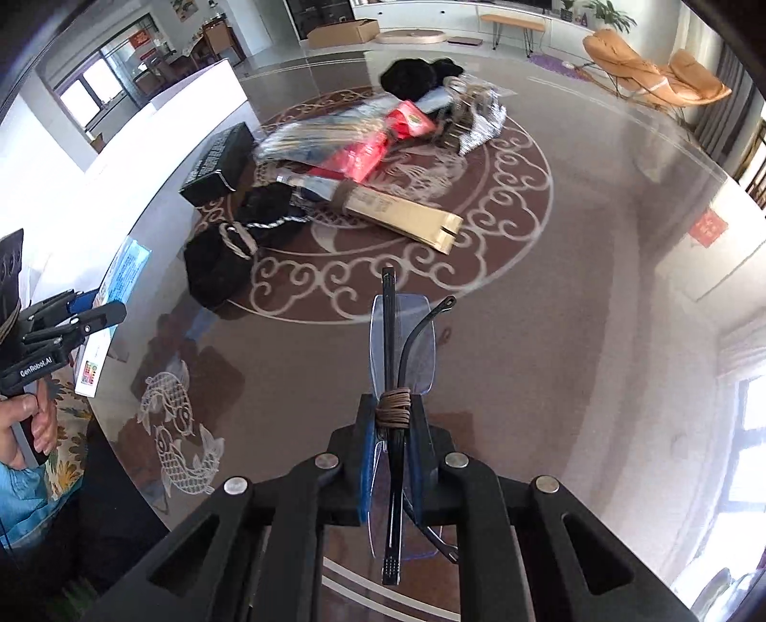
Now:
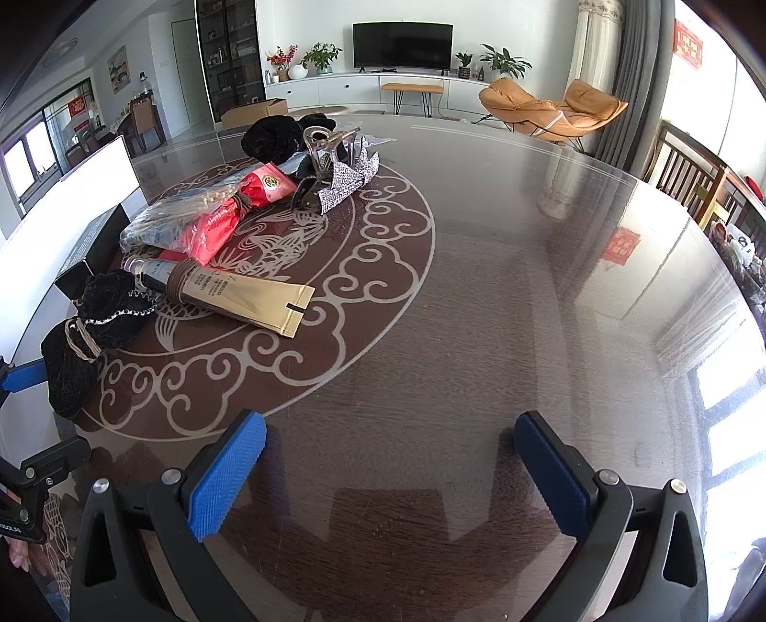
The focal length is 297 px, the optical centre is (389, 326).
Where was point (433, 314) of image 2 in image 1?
[548, 255]
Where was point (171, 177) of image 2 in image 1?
[287, 97]
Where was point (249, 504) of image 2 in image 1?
hidden
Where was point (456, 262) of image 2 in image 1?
[568, 218]
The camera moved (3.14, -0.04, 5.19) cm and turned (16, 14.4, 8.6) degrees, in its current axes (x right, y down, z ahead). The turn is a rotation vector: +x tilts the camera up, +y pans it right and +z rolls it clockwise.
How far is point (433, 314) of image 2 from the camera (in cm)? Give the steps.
Match in image 1: (548, 255)
Lens distortion: too large to triangulate
Depth by eye ≈ 14.6 cm
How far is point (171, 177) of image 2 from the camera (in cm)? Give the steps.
Match in image 1: (287, 97)
Lens distortion: too large to triangulate
Depth by eye ≈ 30.0 cm
